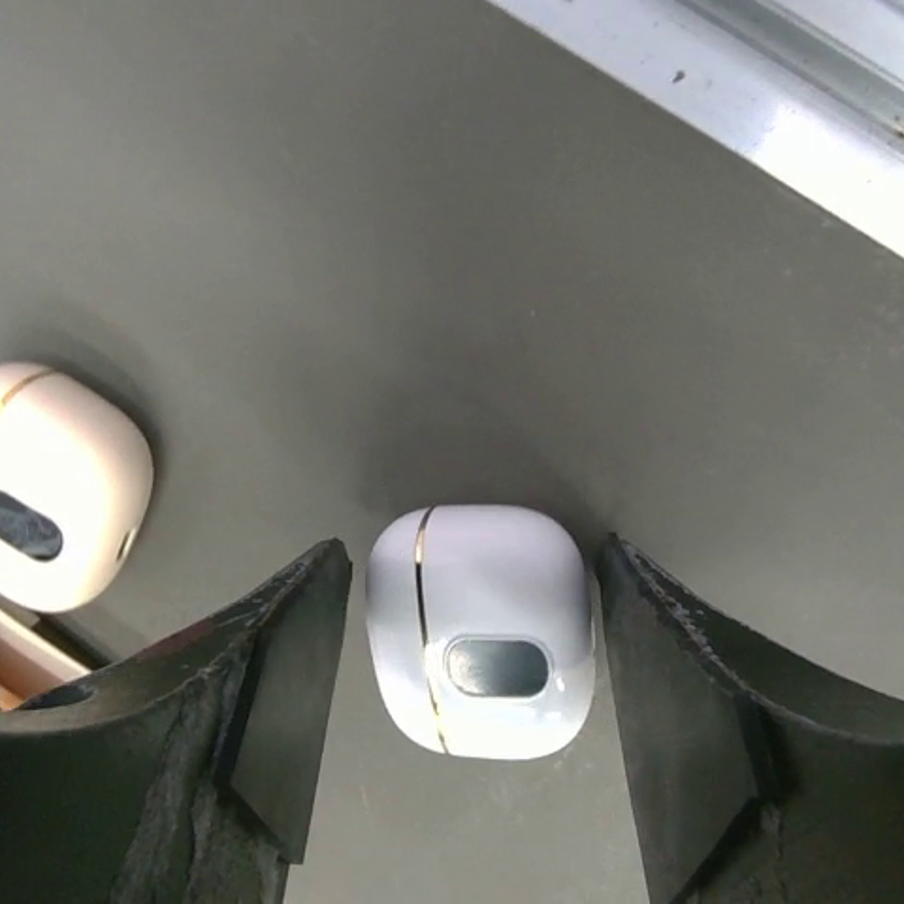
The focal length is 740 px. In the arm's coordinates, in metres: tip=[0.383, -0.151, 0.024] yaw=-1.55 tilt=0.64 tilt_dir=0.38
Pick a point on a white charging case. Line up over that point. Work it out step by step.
White charging case: at (38, 469)
Going straight down, the gripper lands at: (474, 558)
Error right in the image ≈ -0.088 m
Error up in the image ≈ 0.016 m
Image right, in the arm's axes = (cos(yaw), sin(yaw)) = (cos(-1.55), sin(-1.55)) = (0.021, -1.000)
Image up, in the arm's axes = (-sin(yaw), cos(yaw)) = (1.000, 0.021)
Move = error right * image right + error up * image up = -0.088 * (0.021, -1.000) + 0.016 * (1.000, 0.021) = (0.014, 0.088) m
New position = tip + move = (0.383, -0.151) + (0.014, 0.088) = (0.397, -0.063) m
Length of the move = sqrt(0.014^2 + 0.088^2) = 0.089 m
Lined up before the move (within 0.02 m)? 0.089 >= 0.02, so no
